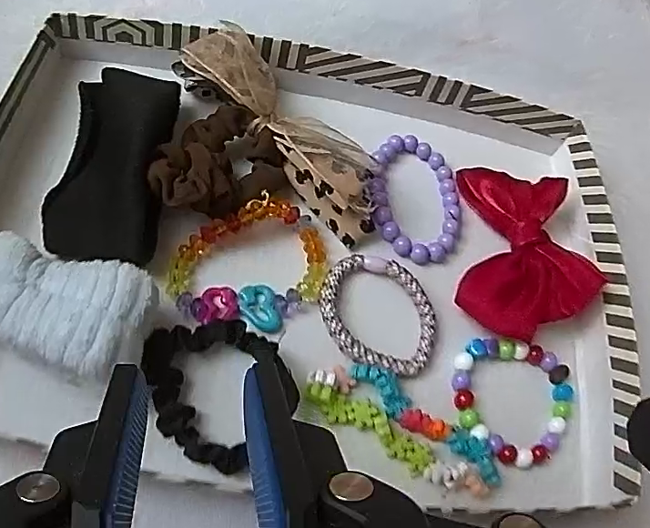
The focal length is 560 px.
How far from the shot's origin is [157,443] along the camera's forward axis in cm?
21.6

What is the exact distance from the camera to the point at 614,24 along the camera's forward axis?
15.80 inches

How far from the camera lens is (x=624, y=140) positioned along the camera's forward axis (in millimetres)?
388

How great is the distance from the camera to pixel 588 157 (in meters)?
0.32

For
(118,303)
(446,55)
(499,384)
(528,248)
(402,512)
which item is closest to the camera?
(402,512)

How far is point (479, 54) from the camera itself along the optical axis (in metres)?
0.36

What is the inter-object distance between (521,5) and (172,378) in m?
0.36

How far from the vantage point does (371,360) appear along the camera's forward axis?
9.82 inches

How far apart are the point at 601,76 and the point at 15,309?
1.416 ft

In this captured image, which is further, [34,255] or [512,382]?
[512,382]

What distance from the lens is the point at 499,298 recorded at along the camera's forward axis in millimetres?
269

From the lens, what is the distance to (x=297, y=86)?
318 millimetres

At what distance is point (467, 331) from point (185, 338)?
5.47 inches

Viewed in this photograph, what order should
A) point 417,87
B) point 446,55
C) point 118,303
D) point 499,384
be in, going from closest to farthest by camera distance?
1. point 118,303
2. point 499,384
3. point 417,87
4. point 446,55

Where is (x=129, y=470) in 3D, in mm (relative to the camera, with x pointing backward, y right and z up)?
(-88, -32, -36)

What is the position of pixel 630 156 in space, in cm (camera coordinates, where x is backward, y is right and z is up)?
(-38.4, 24.2, 7.7)

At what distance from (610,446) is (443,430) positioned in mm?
95

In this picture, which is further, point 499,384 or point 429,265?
point 429,265

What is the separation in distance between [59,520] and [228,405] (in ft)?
0.53

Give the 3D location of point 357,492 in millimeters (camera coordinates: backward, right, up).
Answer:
(-82, 6, -35)

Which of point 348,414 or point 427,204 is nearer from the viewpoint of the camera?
point 348,414

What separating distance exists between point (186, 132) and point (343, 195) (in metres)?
0.09

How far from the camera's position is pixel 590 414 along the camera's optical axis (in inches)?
10.53
